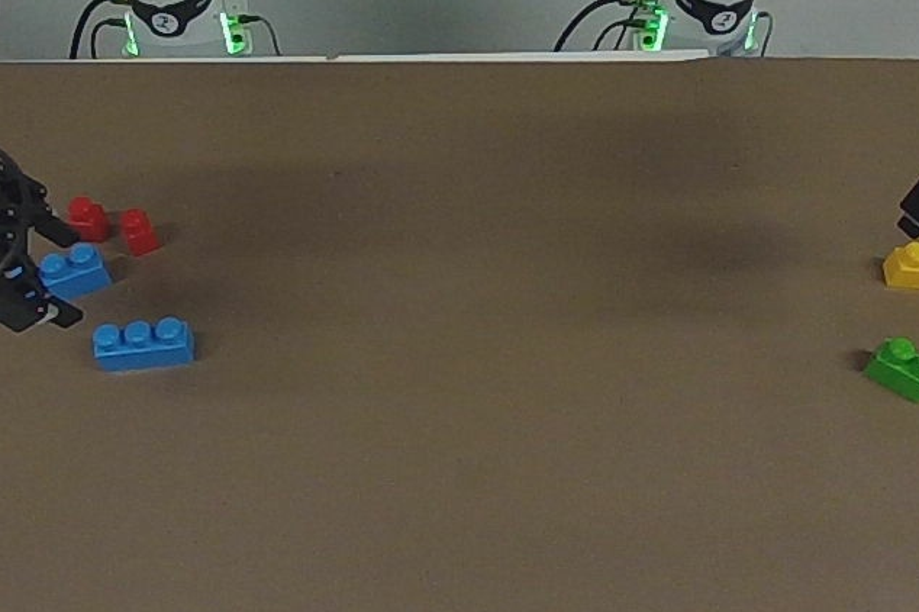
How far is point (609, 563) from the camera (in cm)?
85.5
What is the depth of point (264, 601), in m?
0.829
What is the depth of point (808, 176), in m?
1.135
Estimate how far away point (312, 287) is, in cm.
102.8
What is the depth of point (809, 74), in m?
1.242
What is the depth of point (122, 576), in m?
0.841
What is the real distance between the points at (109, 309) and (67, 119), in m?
0.309
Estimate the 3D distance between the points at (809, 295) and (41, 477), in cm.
85.5
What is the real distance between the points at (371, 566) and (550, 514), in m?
0.181
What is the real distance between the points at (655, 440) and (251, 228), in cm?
52.7
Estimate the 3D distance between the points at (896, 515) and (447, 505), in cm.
44.6
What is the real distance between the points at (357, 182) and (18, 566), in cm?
55.3
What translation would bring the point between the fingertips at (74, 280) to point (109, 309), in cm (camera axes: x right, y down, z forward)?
-4.9, 4.4, 20.7
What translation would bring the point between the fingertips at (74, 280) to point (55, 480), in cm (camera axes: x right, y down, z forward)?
-5.8, 20.6, 9.2
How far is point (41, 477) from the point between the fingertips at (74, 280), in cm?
23.6
